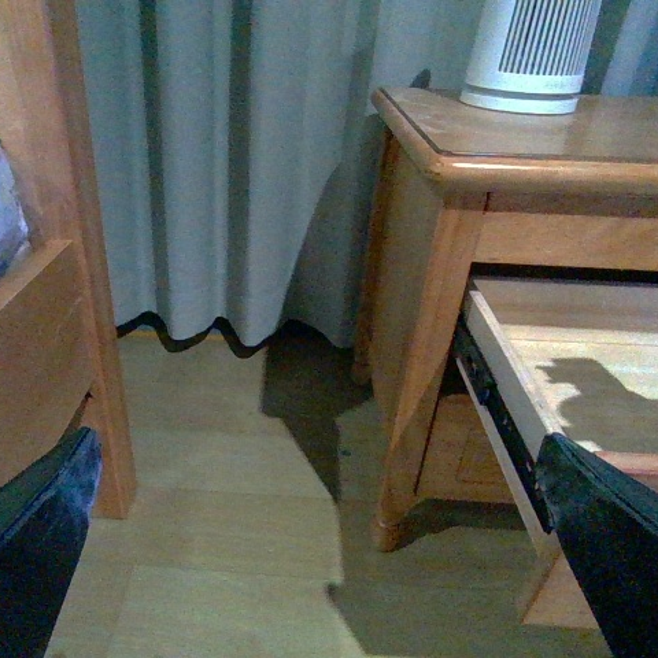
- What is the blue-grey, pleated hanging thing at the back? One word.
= Curtain
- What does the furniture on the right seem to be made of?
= It seems to be made of wood.
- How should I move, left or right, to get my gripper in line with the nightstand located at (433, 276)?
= right
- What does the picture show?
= A wooden cabinet with an open, empty-looking drawer stands on a light wood-look floor in front of a blue-grey curtain, with part of another wooden piece of furniture on the left and dark gripper fingers at the lower edges.
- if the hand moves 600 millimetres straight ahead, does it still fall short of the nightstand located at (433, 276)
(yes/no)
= no
